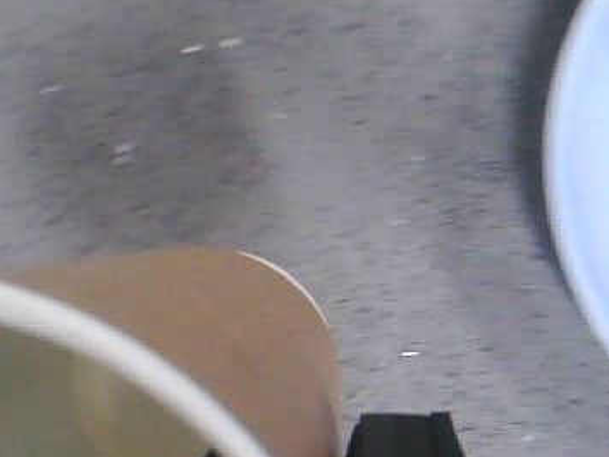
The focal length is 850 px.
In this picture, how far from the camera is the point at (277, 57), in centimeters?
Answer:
31.5 cm.
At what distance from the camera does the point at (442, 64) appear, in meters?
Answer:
0.302 m.
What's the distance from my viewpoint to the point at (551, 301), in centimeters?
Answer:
28.7 cm.
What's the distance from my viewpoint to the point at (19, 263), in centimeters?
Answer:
32.7 cm.
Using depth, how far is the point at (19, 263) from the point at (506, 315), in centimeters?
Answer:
18.2 cm.
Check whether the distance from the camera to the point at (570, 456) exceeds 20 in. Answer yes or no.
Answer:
No.
